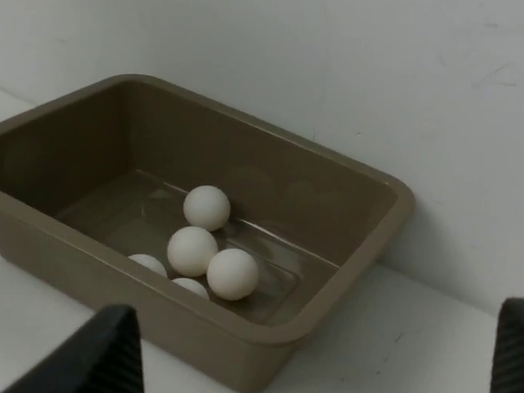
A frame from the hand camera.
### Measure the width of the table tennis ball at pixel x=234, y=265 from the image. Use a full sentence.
The true width of the table tennis ball at pixel x=234, y=265 is 4 centimeters.

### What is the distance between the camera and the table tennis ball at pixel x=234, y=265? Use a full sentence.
In camera coordinates, the table tennis ball at pixel x=234, y=265 has a depth of 55 centimeters.

